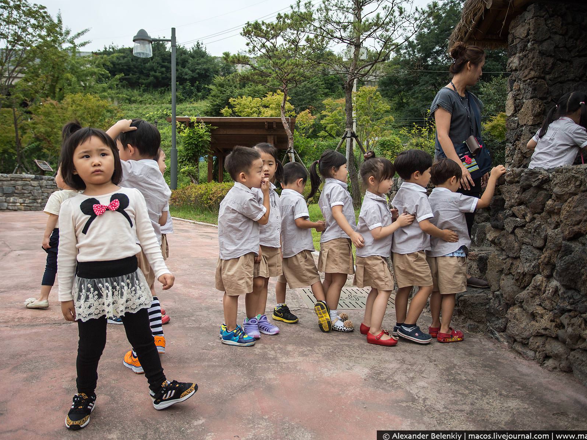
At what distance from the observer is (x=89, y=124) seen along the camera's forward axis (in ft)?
57.1

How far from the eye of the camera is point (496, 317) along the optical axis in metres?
3.49

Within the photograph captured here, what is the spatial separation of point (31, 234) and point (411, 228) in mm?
7675

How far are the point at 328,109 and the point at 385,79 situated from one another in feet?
30.4

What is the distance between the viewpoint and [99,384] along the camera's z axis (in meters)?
2.60

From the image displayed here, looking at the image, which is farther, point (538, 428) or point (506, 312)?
point (506, 312)

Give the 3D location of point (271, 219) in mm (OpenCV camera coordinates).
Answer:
(-176, -2, 3652)

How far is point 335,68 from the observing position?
1409 cm

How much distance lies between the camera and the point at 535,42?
531cm

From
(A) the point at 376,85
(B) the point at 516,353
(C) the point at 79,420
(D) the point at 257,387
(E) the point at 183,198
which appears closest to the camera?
(C) the point at 79,420

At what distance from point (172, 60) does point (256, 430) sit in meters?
13.7

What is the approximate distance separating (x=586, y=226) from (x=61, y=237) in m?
2.85

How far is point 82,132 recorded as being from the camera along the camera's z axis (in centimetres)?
222

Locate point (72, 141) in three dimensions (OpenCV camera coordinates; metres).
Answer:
(-1.08, -0.38, 2.23)

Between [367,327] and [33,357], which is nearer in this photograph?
[33,357]

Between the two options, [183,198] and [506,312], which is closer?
[506,312]

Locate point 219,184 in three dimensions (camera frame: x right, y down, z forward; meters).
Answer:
(-2.32, -1.12, 14.42)

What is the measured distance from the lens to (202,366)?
2.91 m

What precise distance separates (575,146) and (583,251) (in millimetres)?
1538

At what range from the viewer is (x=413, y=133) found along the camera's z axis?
21659 mm

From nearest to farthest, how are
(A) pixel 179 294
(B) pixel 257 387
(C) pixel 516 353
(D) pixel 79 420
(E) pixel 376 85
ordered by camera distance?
1. (D) pixel 79 420
2. (B) pixel 257 387
3. (C) pixel 516 353
4. (A) pixel 179 294
5. (E) pixel 376 85

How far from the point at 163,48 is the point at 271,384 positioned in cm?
4333

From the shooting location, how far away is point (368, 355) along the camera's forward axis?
10.4ft
